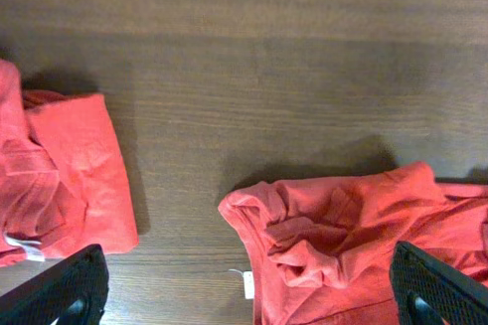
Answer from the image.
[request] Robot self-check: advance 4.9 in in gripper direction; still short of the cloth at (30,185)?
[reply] Yes.
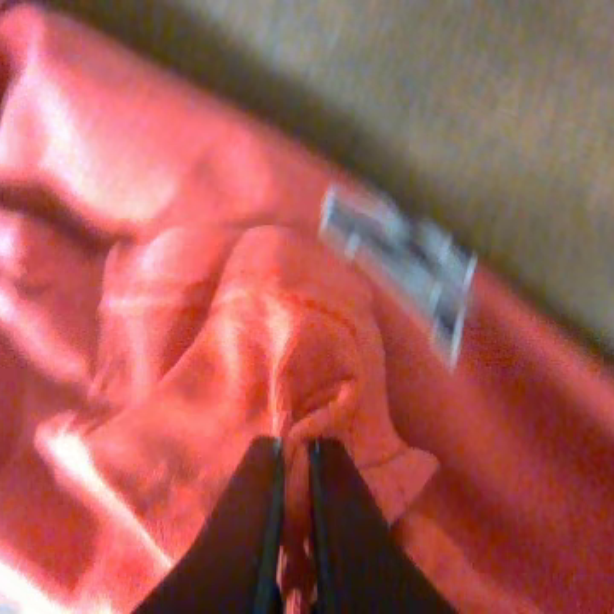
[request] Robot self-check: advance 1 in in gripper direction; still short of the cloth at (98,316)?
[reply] Yes.
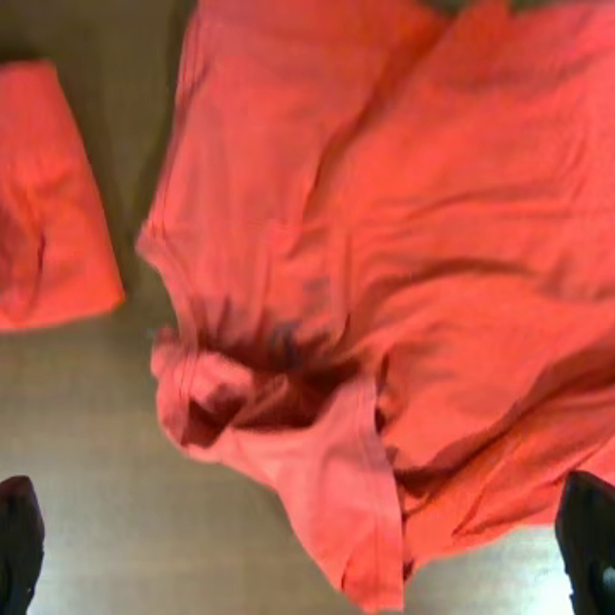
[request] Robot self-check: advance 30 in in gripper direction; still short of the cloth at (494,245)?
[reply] No.
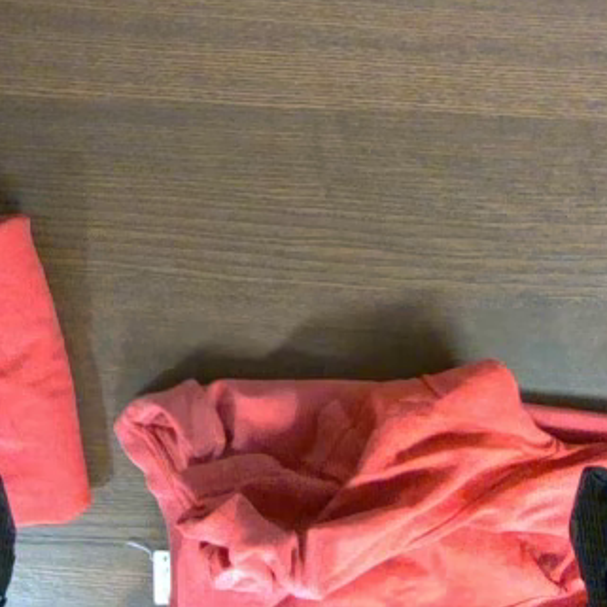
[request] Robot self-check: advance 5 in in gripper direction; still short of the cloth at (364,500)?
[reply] Yes.
